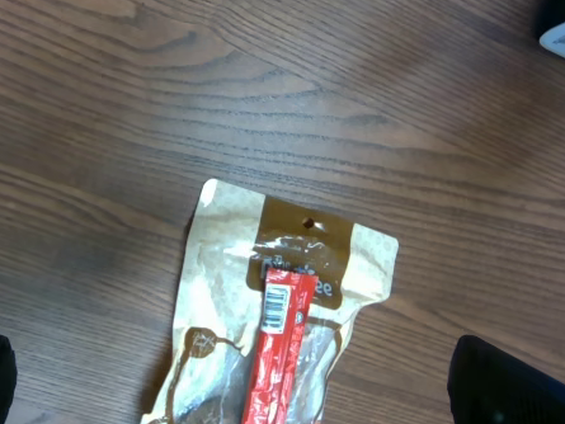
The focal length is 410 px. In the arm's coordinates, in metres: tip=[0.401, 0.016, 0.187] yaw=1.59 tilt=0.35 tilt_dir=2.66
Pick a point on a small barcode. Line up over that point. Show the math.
Small barcode: pixel (276, 302)
Where the gripper would land: (176, 220)
Error right in the image ≈ 0.061 m
Error up in the image ≈ -0.048 m
Image right, in the arm's axes = (cos(yaw), sin(yaw)) = (cos(1.59), sin(1.59)) = (-0.019, 1.000)
Image up, in the arm's axes = (-sin(yaw), cos(yaw)) = (-1.000, -0.019)
Move = error right × image right + error up × image up = 0.061 × (-0.019, 1.000) + (-0.048) × (-1.000, -0.019) = (0.047, 0.062) m
New position = tip + move = (0.401, 0.016) + (0.047, 0.062) = (0.448, 0.078) m
Distance to move = √(0.047² + 0.062²) = 0.078 m
Lined up before moving (within 0.02 m)? 0.078 ≥ 0.02, so no
